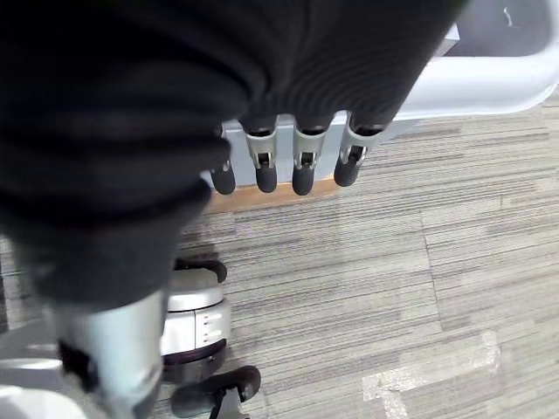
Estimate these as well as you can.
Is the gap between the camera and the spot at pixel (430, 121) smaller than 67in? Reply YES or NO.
YES
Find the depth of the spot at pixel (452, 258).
roughly 28.6in
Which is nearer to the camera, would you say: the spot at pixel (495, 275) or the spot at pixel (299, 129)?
the spot at pixel (299, 129)
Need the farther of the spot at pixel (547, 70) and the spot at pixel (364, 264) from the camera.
the spot at pixel (364, 264)
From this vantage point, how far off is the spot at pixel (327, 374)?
roughly 25.9in
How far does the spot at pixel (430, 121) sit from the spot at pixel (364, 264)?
roughly 16.9in
